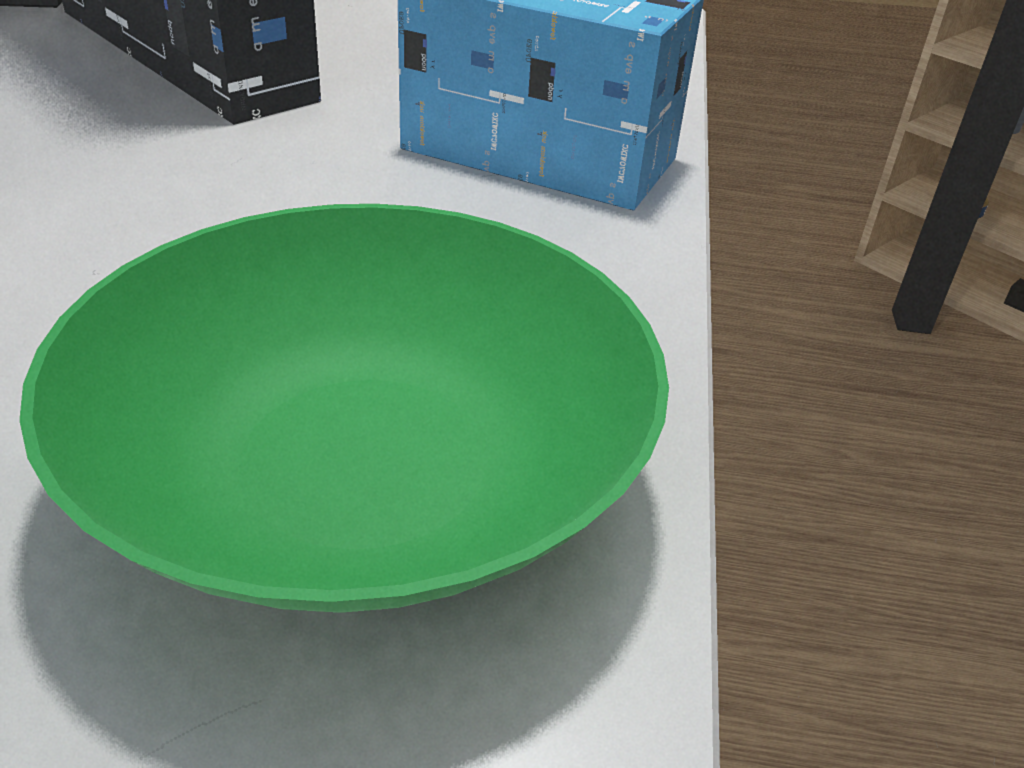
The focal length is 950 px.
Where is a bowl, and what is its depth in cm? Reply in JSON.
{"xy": [344, 405], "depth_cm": 30.7}
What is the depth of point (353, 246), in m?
0.33
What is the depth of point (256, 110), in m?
0.48
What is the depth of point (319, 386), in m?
0.31
